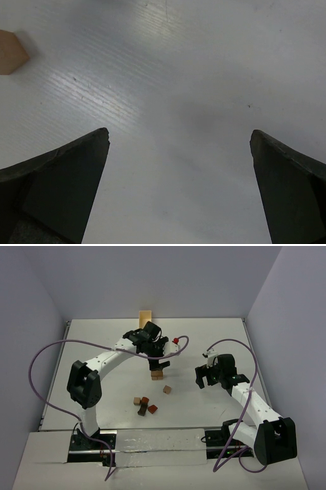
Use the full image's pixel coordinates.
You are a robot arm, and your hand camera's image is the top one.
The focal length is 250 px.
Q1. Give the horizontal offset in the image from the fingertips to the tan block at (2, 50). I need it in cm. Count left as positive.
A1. 15.1

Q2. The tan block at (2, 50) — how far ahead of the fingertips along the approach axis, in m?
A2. 0.084

